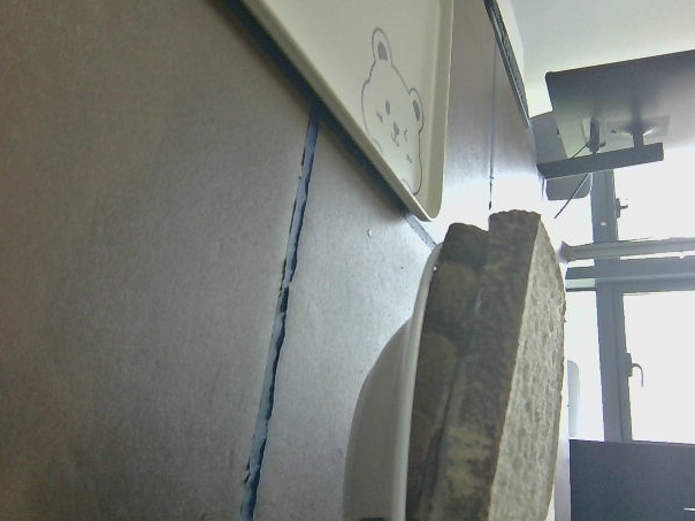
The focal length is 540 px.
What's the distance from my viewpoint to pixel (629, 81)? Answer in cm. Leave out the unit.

103.5

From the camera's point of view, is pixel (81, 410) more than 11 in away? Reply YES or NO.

NO

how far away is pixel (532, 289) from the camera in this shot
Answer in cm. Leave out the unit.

15.7

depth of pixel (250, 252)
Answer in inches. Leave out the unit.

9.1

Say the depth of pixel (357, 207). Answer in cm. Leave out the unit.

32.8

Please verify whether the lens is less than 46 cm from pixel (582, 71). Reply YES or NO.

NO

